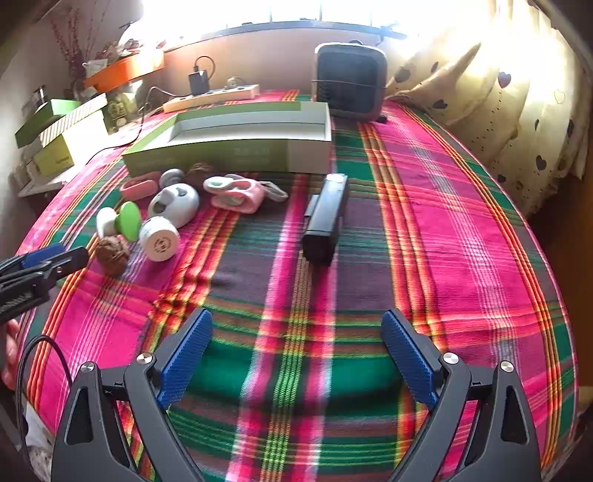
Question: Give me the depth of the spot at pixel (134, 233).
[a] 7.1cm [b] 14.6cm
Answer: [b] 14.6cm

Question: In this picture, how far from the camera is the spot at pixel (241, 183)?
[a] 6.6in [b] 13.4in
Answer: [a] 6.6in

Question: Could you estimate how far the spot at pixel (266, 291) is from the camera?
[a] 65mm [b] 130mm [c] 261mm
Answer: [b] 130mm

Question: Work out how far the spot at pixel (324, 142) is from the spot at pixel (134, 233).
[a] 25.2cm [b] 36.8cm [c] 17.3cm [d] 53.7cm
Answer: [c] 17.3cm

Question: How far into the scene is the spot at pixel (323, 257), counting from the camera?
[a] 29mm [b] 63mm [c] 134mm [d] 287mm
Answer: [c] 134mm

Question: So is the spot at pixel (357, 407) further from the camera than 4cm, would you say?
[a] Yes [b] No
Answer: [a] Yes

